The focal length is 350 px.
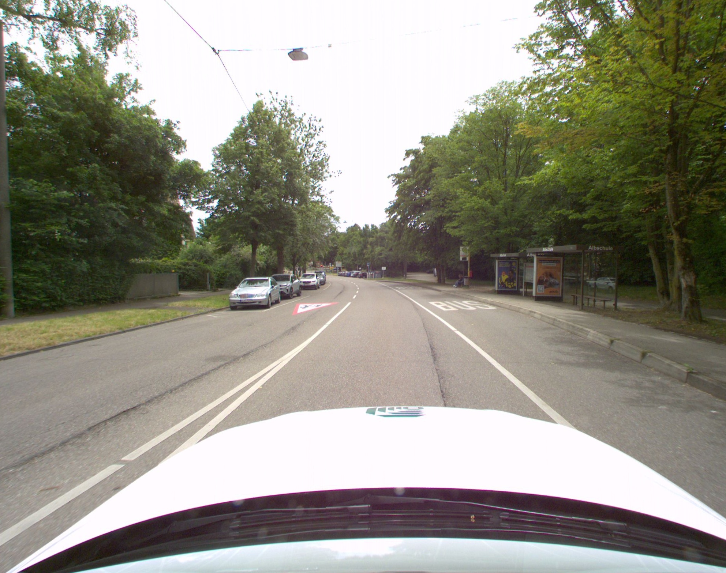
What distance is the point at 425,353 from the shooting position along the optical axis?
6698 mm

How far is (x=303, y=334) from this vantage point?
9.16 m

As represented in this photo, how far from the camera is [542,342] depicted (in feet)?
23.5

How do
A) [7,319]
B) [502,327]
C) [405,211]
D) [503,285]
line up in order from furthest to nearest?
1. [405,211]
2. [503,285]
3. [7,319]
4. [502,327]

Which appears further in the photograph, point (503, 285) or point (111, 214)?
point (503, 285)

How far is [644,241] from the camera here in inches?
425

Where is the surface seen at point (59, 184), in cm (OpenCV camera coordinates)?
(-1092, -369, 1368)

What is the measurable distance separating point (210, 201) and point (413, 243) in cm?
2512

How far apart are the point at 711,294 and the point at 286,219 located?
2227cm

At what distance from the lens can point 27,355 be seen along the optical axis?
7829mm

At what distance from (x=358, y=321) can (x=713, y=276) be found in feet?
54.3

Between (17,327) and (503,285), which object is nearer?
(17,327)

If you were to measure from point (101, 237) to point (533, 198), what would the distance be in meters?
23.9

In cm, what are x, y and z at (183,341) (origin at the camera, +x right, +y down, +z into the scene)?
(-420, 127, 883)

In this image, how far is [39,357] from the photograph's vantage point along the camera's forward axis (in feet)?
24.9

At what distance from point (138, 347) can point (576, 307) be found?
14024 mm

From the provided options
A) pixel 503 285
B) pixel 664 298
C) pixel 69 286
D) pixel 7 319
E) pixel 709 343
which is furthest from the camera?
pixel 503 285

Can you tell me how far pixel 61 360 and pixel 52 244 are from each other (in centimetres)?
820

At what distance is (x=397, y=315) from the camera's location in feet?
40.5

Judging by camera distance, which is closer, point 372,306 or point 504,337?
point 504,337

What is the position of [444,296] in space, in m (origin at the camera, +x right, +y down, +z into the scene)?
(4.88, 0.56, 20.46)

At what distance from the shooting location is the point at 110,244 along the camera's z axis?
51.8 ft

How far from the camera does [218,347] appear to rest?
26.3ft
